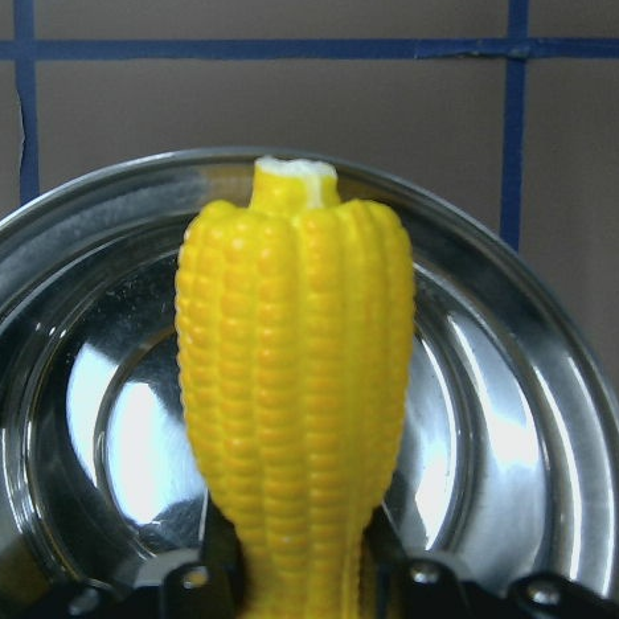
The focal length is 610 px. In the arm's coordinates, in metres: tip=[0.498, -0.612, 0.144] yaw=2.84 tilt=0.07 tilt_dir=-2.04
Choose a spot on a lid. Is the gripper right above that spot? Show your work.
Lid: pixel (21, 463)
Going straight down, the gripper lands at: (291, 524)
Error right in the image ≈ -0.103 m
Error up in the image ≈ -0.008 m (measured in the arm's xy plane; from this camera angle, the point appears above the landing spot)
Image right, in the arm's axes = (cos(yaw), sin(yaw)) = (cos(2.84), sin(2.84)) = (-0.955, 0.297)
Image up, in the arm's axes = (-sin(yaw), cos(yaw)) = (-0.297, -0.955)
Move = error right * image right + error up * image up = -0.103 * (-0.955, 0.297) + (-0.008) * (-0.297, -0.955) = (0.101, -0.023) m
Target = tip + move = (0.498, -0.612) + (0.101, -0.023) = (0.599, -0.635) m
Length of the move = sqrt(0.101^2 + (-0.023)^2) = 0.104 m
Lined up (within 0.02 m)? 0.104 >= 0.02, so no
